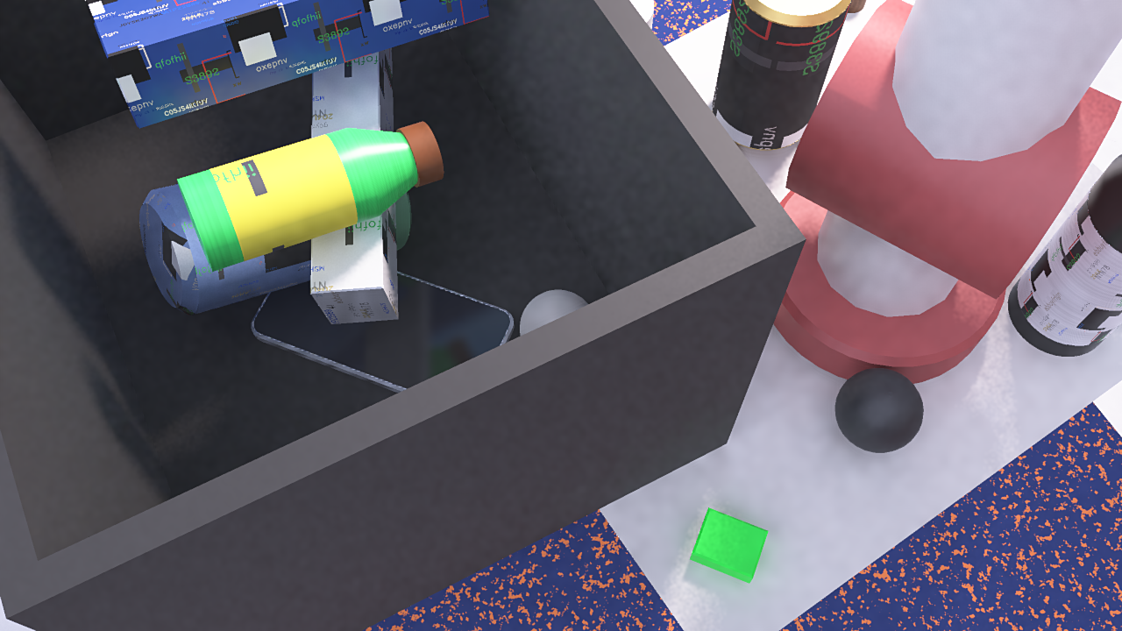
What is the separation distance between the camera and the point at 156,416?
58.8cm

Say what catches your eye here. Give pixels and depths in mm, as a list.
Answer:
- block [729, 545]: 540 mm

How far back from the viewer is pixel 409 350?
597 mm

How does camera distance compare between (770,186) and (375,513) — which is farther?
(770,186)

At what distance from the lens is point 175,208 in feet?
1.718

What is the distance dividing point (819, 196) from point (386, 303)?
8.83 inches

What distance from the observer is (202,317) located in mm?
617

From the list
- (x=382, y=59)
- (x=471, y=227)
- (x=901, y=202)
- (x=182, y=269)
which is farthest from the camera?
(x=471, y=227)

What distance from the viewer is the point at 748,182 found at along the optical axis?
1.303ft

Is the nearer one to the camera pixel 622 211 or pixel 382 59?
pixel 622 211

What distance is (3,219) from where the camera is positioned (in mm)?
482

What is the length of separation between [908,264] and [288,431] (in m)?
0.349

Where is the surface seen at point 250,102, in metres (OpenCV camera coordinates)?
(-0.208, -0.143, 0.691)

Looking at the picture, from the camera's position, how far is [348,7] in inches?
19.11

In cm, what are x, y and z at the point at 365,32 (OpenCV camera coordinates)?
(-9.5, -13.7, 49.7)

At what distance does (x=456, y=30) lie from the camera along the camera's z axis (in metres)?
0.692

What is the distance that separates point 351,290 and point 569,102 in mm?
148

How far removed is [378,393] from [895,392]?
0.286 meters
